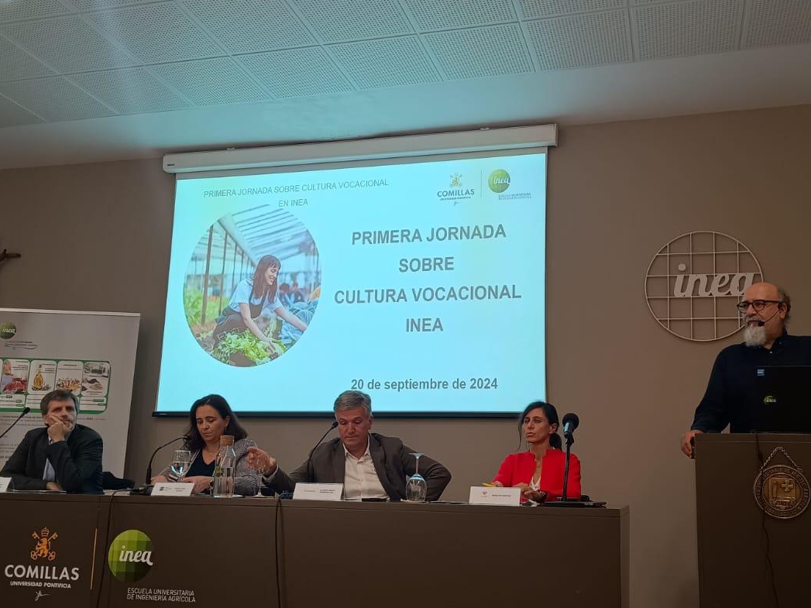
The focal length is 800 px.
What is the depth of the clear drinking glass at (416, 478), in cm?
274.6
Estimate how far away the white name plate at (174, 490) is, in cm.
278.7
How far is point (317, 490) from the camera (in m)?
2.699
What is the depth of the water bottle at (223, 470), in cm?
284.2
